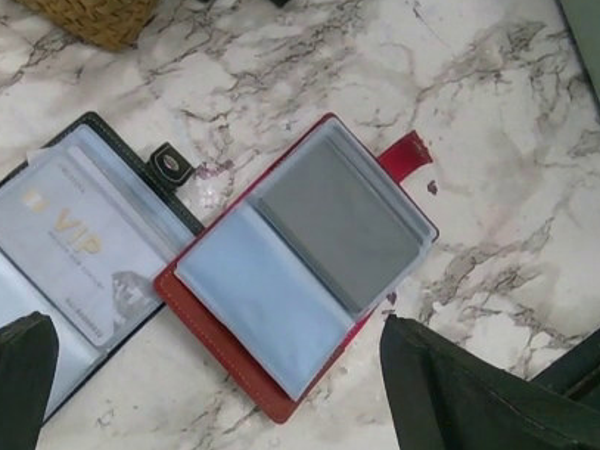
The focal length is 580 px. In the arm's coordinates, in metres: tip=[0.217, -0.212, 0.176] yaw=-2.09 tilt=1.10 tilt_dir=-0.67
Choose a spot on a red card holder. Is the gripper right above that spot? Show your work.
Red card holder: at (407, 155)
Spot straight below the gripper: (141, 354)
Gap right in the picture ≈ 0.151 m
Gap up in the picture ≈ 0.119 m
Picture right, in the arm's axes = (cos(yaw), sin(yaw)) = (cos(-2.09), sin(-2.09)) = (-0.496, -0.868)
Picture up, in the arm's axes = (-sin(yaw), cos(yaw)) = (0.868, -0.496)
Move = gap right × picture right + gap up × picture up = 0.151 × (-0.496, -0.868) + 0.119 × (0.868, -0.496) = (0.028, -0.190) m
Goal = tip + move = (0.217, -0.212) + (0.028, -0.190) = (0.245, -0.402) m
Length of the move = √(0.028² + (-0.190)²) = 0.192 m
Lined up (within 0.02 m)? 0.192 ≥ 0.02, so no
